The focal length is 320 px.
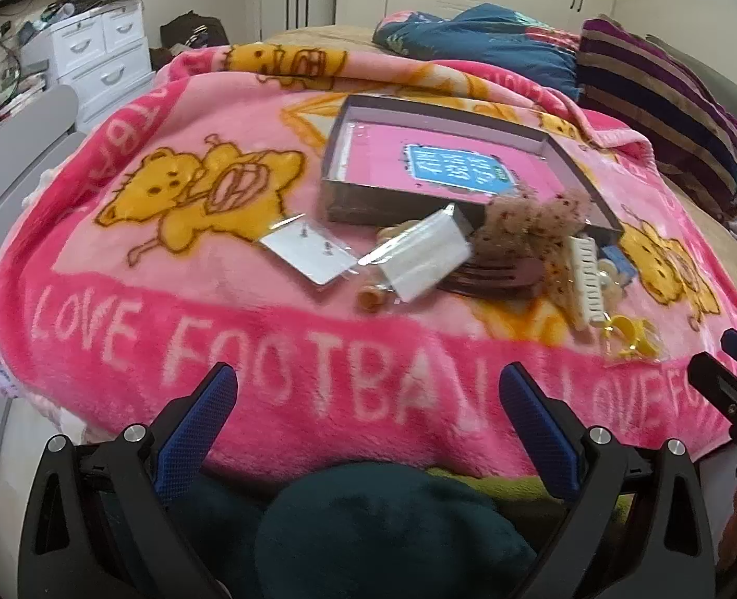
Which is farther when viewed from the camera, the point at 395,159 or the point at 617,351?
the point at 395,159

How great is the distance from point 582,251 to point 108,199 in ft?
1.48

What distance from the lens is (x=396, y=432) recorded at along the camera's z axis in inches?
6.83

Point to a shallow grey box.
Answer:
[335, 155]

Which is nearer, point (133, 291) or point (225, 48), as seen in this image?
point (133, 291)

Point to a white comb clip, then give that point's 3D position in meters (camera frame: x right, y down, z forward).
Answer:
(588, 280), at (0.173, -0.012, 0.209)

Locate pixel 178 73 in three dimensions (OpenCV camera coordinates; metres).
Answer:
(-0.308, -0.357, 0.352)

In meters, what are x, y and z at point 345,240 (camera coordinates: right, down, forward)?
(-0.018, -0.046, 0.247)

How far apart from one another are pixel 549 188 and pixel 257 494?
43.3cm

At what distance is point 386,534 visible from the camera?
120 millimetres

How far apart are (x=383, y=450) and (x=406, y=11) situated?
127.3 centimetres

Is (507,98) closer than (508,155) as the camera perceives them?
No

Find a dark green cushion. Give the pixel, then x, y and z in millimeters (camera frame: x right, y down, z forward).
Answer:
(382, 536), at (6, 110, 119)

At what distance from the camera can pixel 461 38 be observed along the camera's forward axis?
572 mm

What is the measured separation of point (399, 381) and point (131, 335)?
180 millimetres

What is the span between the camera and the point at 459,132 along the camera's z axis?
393mm

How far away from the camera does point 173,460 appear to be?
0.07m

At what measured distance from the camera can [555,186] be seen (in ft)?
1.14

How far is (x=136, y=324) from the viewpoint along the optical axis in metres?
0.18

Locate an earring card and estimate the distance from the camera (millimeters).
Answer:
[310, 252], 220 millimeters

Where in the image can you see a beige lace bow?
[533,223]

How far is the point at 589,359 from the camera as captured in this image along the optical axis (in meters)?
0.21
